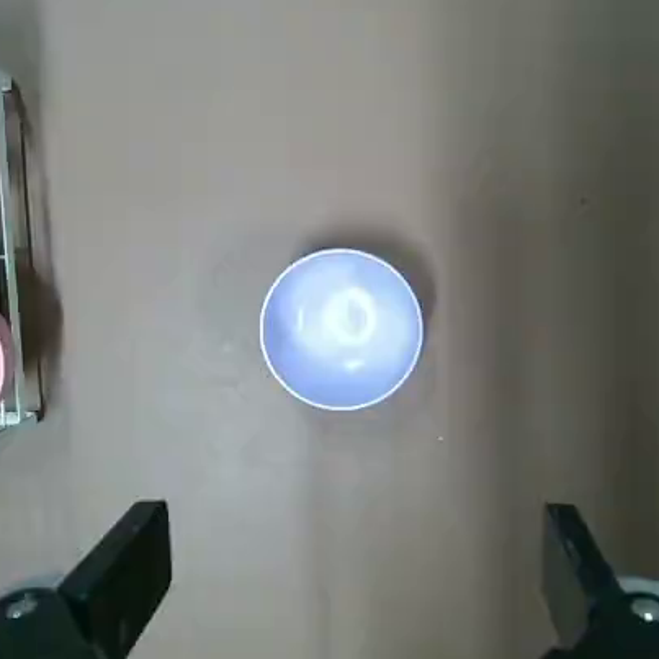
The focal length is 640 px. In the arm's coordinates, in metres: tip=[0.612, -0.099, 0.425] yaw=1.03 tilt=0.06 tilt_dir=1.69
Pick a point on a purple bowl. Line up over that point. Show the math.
Purple bowl: at (342, 326)
Where the gripper would land: (370, 323)
Error right in the image ≈ -0.025 m
Error up in the image ≈ -0.002 m
Image right, in the arm's axes = (cos(yaw), sin(yaw)) = (cos(1.03), sin(1.03)) = (0.515, 0.857)
Image up, in the arm's axes = (-sin(yaw), cos(yaw)) = (-0.857, 0.515)
Move = error right * image right + error up * image up = -0.025 * (0.515, 0.857) + (-0.002) * (-0.857, 0.515) = (-0.011, -0.022) m
New position = tip + move = (0.612, -0.099) + (-0.011, -0.022) = (0.601, -0.121) m
Length of the move = sqrt((-0.011)^2 + (-0.022)^2) = 0.025 m
Lined up already (within 0.02 m)? 0.025 >= 0.02, so no
